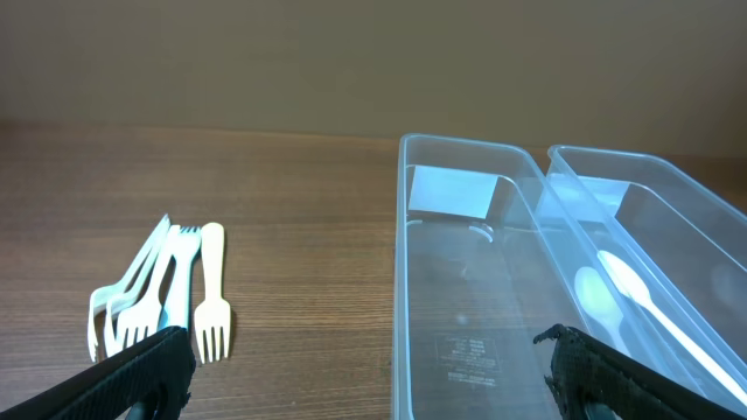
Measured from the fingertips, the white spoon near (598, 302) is 0.266 m away.
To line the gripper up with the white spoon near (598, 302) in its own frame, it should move 0.175 m to the right and 0.120 m down.
